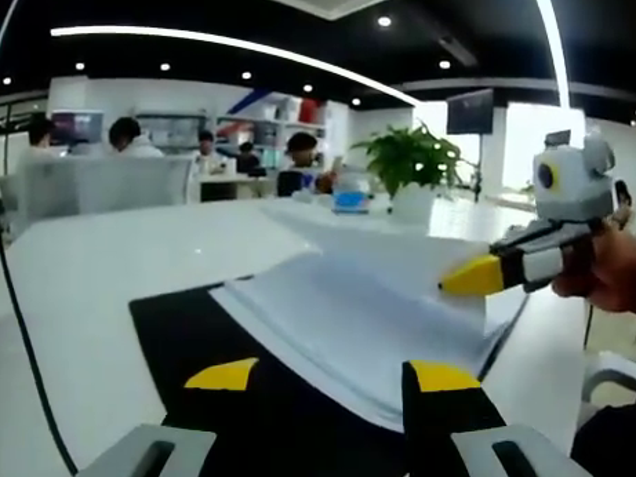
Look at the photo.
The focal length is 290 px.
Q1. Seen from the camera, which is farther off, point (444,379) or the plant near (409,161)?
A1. The plant near (409,161)

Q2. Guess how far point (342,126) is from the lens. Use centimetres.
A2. 631.5 centimetres

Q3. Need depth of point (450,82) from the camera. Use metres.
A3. 4.603 metres

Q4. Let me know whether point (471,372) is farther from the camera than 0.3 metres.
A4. No

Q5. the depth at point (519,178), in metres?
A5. 4.080 metres

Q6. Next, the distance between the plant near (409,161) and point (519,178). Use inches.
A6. 181.6 inches

